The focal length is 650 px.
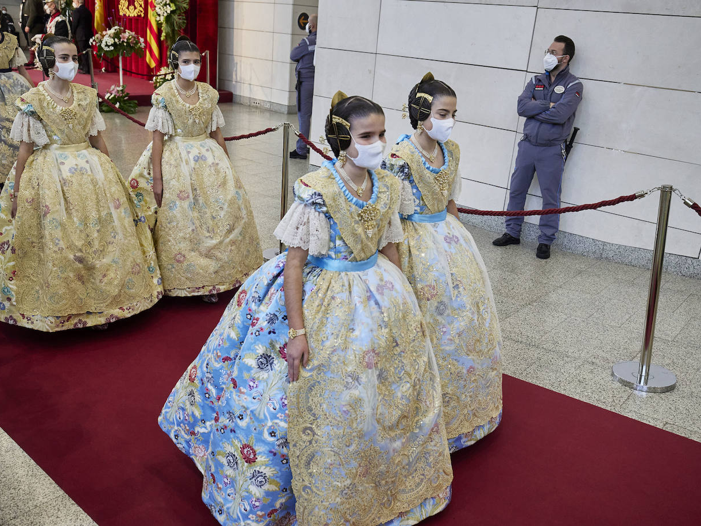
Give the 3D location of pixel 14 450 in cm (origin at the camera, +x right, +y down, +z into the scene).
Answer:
(-147, 82, 281)

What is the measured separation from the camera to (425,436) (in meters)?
2.38

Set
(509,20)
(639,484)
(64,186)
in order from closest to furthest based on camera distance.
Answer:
(639,484) → (64,186) → (509,20)

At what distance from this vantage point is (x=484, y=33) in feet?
20.1

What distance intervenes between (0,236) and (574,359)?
3.47 m

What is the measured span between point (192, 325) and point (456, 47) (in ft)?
13.0

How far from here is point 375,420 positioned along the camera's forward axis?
2197mm

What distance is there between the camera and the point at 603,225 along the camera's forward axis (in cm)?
576

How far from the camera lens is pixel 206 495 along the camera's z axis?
8.14 ft

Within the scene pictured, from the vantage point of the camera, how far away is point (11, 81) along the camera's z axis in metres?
5.89

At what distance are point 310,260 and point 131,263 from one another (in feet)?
6.33

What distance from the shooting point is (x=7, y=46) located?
579 centimetres

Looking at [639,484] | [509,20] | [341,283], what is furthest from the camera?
[509,20]

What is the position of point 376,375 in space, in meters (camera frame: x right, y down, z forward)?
(0.09, 0.38, 2.20)

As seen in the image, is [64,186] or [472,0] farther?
[472,0]

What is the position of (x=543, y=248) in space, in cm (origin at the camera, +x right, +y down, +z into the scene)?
(170, -12, 574)

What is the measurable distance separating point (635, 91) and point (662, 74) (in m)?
0.23

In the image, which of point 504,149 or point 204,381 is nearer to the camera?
point 204,381

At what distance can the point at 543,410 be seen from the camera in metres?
3.40

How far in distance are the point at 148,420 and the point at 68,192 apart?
142 centimetres

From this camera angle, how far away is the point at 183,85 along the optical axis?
4.09 meters

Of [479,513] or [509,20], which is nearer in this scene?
[479,513]

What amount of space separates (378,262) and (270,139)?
7953 mm
